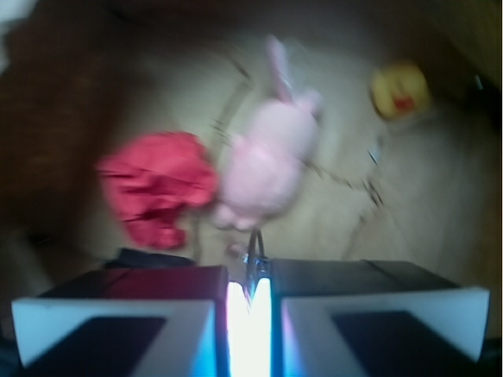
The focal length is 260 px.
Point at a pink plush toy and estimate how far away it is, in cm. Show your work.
Location: (262, 176)
Endpoints: (246, 132), (310, 153)
Span in the image = √((310 − 246)² + (153 − 132)²) = 67 px
Real span ≈ 3.5 cm
Distance = focal length × real span ÷ span in the image = 260 × 3.5 ÷ 67 = 13.6 cm
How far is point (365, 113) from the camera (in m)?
0.16
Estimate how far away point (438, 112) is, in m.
0.15
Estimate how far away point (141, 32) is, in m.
0.17
